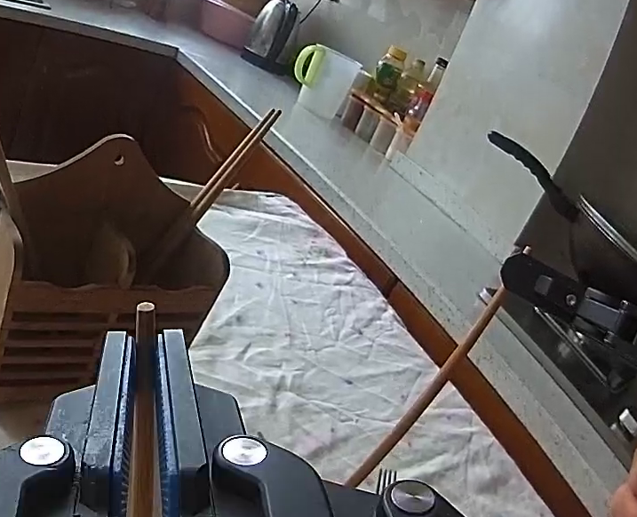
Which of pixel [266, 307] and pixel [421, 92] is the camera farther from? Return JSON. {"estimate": "pixel [421, 92]"}
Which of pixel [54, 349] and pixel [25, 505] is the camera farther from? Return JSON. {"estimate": "pixel [54, 349]"}
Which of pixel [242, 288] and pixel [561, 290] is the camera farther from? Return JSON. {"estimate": "pixel [242, 288]"}
